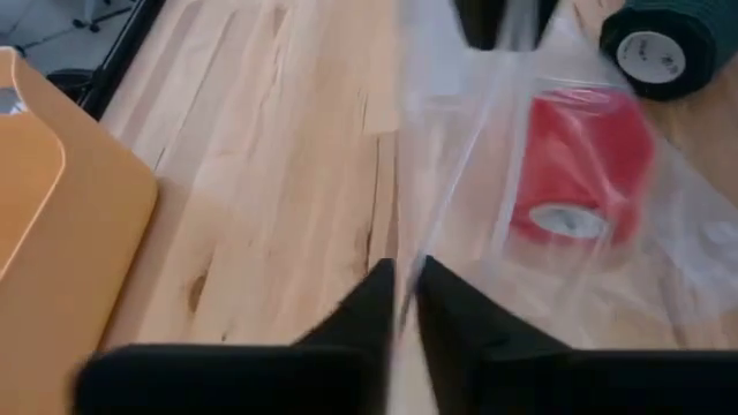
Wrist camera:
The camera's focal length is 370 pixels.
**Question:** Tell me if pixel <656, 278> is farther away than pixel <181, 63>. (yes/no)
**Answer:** no

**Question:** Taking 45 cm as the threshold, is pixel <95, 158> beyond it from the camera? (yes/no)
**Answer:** no

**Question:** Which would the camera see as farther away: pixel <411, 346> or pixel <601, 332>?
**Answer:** pixel <411, 346>

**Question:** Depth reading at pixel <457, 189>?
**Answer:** 21.7 cm

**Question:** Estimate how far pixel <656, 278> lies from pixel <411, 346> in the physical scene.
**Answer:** 11.5 cm

